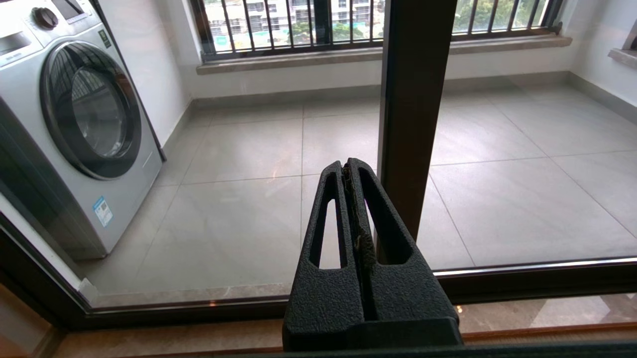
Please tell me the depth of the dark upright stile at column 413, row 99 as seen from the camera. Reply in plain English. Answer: The camera sees the dark upright stile at column 413, row 99 at a depth of 54.9 cm.
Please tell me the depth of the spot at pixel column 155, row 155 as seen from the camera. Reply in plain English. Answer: The camera sees the spot at pixel column 155, row 155 at a depth of 158.1 cm.
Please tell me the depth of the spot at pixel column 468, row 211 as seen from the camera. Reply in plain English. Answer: The camera sees the spot at pixel column 468, row 211 at a depth of 136.1 cm.
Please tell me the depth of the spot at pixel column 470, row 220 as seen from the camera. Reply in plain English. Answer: The camera sees the spot at pixel column 470, row 220 at a depth of 132.8 cm.
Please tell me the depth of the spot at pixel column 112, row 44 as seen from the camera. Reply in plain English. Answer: The camera sees the spot at pixel column 112, row 44 at a depth of 127.8 cm.
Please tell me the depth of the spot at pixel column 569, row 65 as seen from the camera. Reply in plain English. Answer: The camera sees the spot at pixel column 569, row 65 at a depth of 213.4 cm.
